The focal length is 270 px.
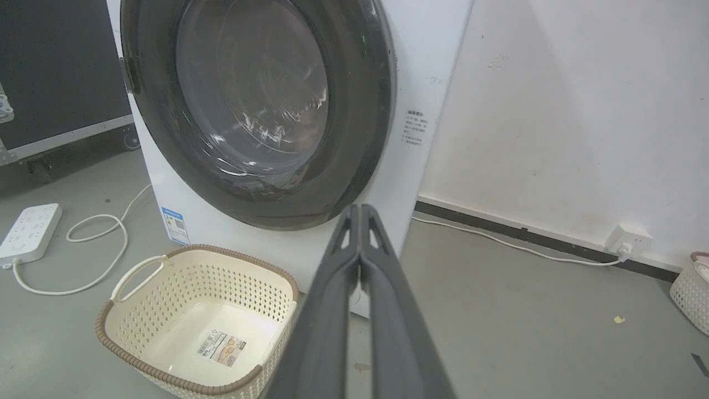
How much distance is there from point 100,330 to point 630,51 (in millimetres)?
1270

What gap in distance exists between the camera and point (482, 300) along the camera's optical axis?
736 millimetres

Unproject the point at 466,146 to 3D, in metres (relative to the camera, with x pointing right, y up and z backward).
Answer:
(0.376, 0.166, -0.889)

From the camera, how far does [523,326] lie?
0.681 m

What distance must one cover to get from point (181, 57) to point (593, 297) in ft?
3.952

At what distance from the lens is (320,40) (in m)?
0.339

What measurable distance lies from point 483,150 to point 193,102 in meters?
0.816

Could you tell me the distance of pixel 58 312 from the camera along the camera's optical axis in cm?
56.3

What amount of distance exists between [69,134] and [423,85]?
126.7cm

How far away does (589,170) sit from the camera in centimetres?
80.7

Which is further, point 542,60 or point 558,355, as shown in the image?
point 542,60

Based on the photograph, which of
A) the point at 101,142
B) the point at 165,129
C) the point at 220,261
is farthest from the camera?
the point at 101,142

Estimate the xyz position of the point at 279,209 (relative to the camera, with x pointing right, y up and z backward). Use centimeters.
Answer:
(-12.9, -2.3, -47.7)

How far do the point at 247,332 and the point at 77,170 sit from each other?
1084mm

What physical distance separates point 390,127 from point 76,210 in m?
1.082

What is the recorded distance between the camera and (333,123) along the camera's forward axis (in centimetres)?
38.0

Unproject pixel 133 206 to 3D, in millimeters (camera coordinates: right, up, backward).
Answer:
(-740, -34, -897)

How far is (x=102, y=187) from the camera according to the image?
3.198ft

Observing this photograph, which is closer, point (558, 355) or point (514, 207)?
point (558, 355)

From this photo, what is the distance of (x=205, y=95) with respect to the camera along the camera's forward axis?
0.510m

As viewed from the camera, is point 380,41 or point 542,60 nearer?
point 380,41

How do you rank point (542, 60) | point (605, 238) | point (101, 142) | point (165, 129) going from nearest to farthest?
point (165, 129) → point (542, 60) → point (605, 238) → point (101, 142)

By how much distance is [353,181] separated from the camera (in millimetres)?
390
